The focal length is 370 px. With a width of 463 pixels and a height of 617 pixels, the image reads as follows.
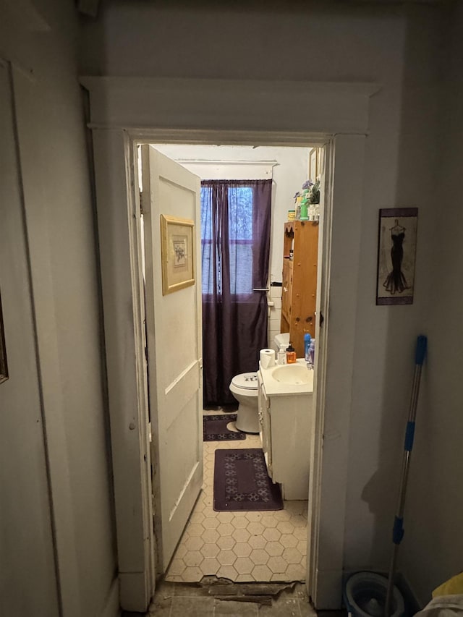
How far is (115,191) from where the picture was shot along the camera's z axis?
135cm

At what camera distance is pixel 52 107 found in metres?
1.10

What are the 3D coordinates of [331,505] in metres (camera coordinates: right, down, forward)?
(0.43, 0.85, 1.57)

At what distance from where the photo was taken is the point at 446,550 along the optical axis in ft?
4.38

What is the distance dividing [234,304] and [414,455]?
2212mm

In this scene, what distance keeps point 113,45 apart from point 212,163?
2.13 metres

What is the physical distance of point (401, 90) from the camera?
4.45ft

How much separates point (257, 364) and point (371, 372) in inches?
83.6

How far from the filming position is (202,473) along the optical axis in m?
2.40

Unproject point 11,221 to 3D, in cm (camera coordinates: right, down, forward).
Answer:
(-53, -21, 88)

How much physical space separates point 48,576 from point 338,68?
6.25 feet

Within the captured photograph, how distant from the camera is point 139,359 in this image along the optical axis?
4.89 ft

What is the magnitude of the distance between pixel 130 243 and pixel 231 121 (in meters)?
0.59

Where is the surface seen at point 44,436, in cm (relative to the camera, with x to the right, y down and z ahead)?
(-52, 36, 103)

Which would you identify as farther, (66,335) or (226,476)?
(226,476)

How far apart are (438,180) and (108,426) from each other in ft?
5.36

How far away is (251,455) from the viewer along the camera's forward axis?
2846 millimetres

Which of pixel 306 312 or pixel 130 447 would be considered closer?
pixel 130 447

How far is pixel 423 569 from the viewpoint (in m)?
1.48

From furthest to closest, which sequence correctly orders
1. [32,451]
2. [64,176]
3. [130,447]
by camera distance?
[130,447]
[64,176]
[32,451]

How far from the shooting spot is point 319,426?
154 centimetres

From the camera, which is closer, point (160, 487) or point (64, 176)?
point (64, 176)

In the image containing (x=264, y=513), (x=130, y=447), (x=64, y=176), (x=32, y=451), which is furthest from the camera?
(x=264, y=513)
